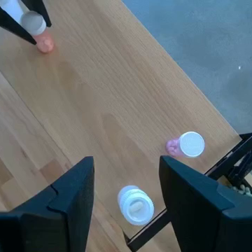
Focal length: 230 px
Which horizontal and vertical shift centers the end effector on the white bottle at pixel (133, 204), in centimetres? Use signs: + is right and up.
+1.3, -9.6
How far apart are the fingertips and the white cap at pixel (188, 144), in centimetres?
14.6
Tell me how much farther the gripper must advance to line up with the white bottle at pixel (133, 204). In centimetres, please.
8.9
